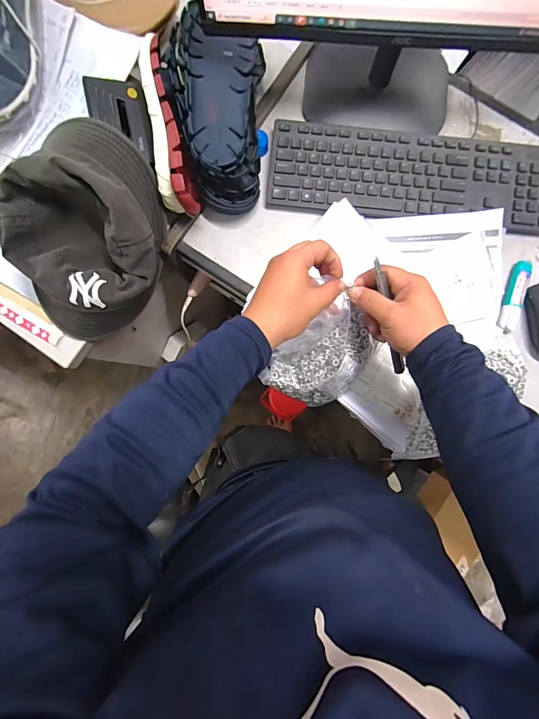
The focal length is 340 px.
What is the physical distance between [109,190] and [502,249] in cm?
53.9

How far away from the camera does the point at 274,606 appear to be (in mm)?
196

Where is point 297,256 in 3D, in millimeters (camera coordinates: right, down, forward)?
(27, -99, 327)

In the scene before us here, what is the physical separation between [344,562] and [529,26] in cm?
59.0

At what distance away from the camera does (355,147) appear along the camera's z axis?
19.19 inches

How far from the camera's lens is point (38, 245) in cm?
44.6

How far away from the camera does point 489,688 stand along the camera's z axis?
172 millimetres

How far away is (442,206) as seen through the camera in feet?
1.599

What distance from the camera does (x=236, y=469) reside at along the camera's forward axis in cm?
46.2

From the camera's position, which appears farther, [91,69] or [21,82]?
[91,69]

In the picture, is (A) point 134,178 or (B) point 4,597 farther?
(A) point 134,178

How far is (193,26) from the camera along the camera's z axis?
45.1 centimetres

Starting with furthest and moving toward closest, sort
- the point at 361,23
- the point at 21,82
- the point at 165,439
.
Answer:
1. the point at 21,82
2. the point at 361,23
3. the point at 165,439

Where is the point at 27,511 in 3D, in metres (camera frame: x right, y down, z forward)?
(-0.163, 0.102, 0.227)

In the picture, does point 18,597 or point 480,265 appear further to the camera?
point 480,265

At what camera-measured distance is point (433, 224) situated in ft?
1.591

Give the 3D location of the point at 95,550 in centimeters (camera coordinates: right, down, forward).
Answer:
(-11.0, 12.1, 21.4)

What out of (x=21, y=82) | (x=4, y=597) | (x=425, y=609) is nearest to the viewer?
(x=4, y=597)

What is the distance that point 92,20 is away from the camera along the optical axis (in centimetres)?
48.8

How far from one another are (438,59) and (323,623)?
70.7 cm

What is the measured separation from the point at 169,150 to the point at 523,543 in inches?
21.28

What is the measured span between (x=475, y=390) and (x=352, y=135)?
0.407 metres

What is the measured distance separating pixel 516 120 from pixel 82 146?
620 millimetres
